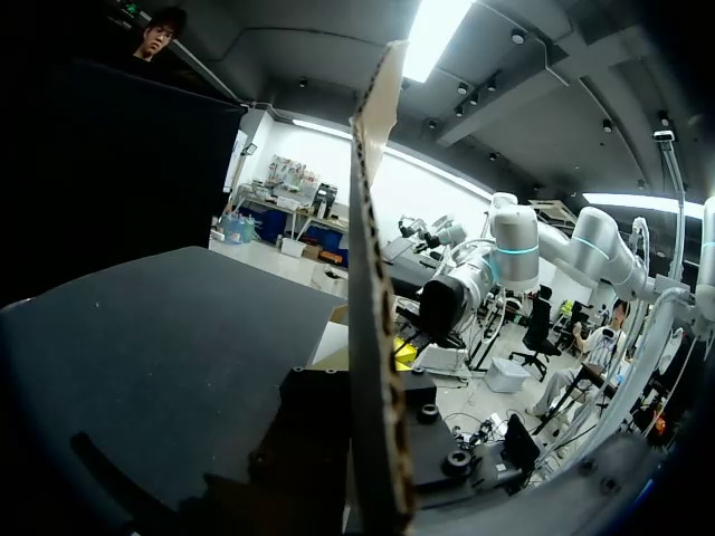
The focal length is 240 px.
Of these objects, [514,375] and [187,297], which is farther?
[514,375]

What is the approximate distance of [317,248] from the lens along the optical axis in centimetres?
424.4

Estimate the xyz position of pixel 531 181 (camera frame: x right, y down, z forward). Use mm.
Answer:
(4069, -1910, 4261)

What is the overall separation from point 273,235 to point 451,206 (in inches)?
148.34

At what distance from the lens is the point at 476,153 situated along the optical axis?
4.202 meters

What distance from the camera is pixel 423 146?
13.794ft

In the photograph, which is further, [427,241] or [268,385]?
[427,241]

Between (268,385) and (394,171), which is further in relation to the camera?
(394,171)

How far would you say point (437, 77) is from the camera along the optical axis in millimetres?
2446

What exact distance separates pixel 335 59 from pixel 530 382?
5298 millimetres

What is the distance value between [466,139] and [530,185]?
200.5cm

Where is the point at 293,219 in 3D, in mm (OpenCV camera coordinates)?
(-1261, -815, 4342)

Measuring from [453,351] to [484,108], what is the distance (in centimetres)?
291.5

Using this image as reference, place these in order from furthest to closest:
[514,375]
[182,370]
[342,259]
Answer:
[342,259]
[514,375]
[182,370]

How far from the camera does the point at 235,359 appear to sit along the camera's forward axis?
30.0cm

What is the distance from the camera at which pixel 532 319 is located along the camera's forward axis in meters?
2.329

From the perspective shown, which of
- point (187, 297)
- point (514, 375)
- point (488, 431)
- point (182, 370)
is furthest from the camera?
point (514, 375)

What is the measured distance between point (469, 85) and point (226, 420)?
3743mm

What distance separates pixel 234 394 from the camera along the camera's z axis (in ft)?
0.771

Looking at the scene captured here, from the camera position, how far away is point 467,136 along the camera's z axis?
153.68 inches

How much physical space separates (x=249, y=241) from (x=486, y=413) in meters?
4.093

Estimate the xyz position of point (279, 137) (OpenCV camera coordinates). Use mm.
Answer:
(-1773, -2775, 4540)

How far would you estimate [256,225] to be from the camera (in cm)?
427.3
